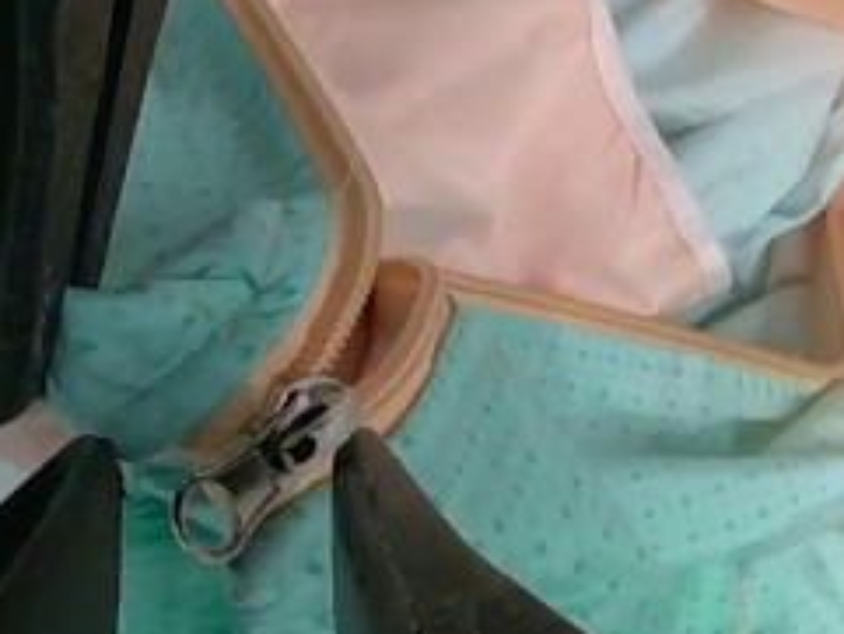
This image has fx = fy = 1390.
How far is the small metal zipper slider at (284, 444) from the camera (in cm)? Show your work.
Physical span ≈ 2.6 cm
Endpoints: (182, 547), (343, 386)
Span in the image = sqrt((343 - 182)^2 + (547 - 386)^2) = 228 px
Depth = focal length * physical span / span in the image = 1390 * 2.6 / 228 = 15.9 cm
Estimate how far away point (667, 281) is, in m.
0.374
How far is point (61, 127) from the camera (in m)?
0.124
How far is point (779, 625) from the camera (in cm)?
40.7
